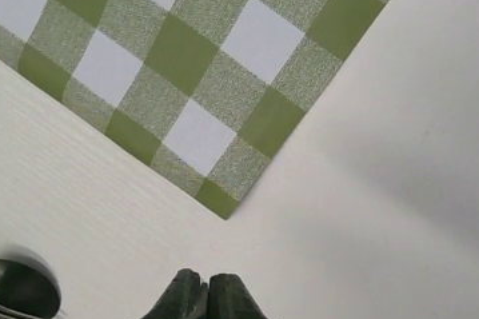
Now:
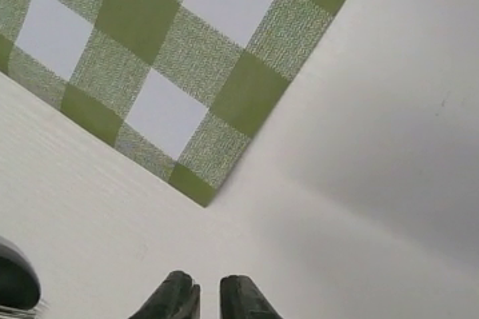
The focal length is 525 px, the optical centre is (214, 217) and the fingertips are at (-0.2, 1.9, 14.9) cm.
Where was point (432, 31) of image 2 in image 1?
[419, 76]
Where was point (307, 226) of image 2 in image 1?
[314, 235]
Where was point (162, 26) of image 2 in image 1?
[202, 64]
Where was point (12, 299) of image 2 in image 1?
[35, 308]
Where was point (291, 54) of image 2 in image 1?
[308, 90]
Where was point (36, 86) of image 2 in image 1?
[87, 111]
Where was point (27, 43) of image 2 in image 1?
[82, 75]
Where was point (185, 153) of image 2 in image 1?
[214, 171]
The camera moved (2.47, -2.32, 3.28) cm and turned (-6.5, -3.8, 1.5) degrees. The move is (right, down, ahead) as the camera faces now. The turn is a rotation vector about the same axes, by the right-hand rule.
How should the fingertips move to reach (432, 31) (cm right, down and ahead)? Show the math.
Match in image 1: (419, 76)
Lens distortion: small
With the camera's turn undone = (419, 76) rotated by (6.5, 3.8, -1.5) degrees = (465, -2)
Disparity in x = 465 - 432 = 33 px
Pixels from centre = 465 - 214 = 251 px
Depth = (focal length · move right - pixels from centre · move ahead) / disparity = (525 · 2.47 - 251 · 3.28) / 33 = (1296.75 - 823.28) / 33 = 473.47 / 33 = 14.3 cm
Right of the camera = (x - centre x) · depth / focal length = (432 - 214) · 14.3 / 525 = 5.9 cm
Down from the camera = (y - centre y) · depth / focal length = (31 - 217) · 14.3 / 525 = -5.1 cm
From the fingertips = (right, down, depth) - fingertips = (5.9, -5.1, 14.3) - (-0.2, 1.9, 14.9) = (6.1, -7.0, -0.6) cm
If I closed now, would that point be between the fingertips? no
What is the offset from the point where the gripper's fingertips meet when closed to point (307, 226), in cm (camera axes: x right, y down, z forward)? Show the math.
Match in image 1: (314, 235)
Lens distortion: small
With the camera's turn undone = (314, 235) rotated by (6.5, 3.8, -1.5) degrees = (351, 172)
Disparity in y = 172 - 226 = -54 px
Pixels from centre = 172 - 217 = -45 px
Depth = (focal length · move down - pixels from centre · move ahead) / disparity = (525 · (-2.32) - (-45) · 3.28) / (-54) = (-1218 - (-147.6)) / (-54) = -1070.4 / (-54) = 19.8 cm
Right of the camera = (x - centre x) · depth / focal length = (307 - 214) · 19.8 / 525 = 3.5 cm
Down from the camera = (y - centre y) · depth / focal length = (226 - 217) · 19.8 / 525 = 0.3 cm
From the fingertips = (right, down, depth) - fingertips = (3.5, 0.3, 19.8) - (-0.2, 1.9, 14.9) = (3.7, -1.6, 4.9) cm
If I closed now, would that point be between the fingertips? no
